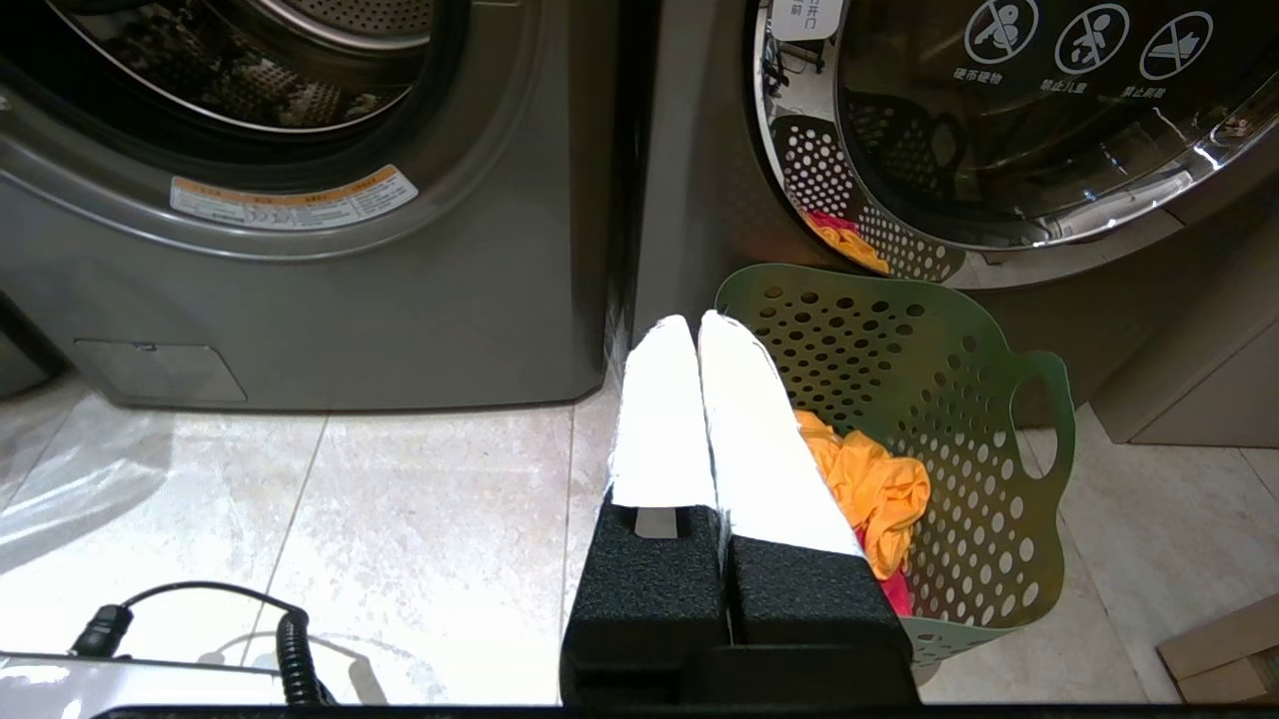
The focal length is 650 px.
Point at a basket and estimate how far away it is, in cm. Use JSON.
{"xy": [959, 399], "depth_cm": 68.5}
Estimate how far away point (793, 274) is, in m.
0.680
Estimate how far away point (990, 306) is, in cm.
72.0
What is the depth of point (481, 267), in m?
0.700
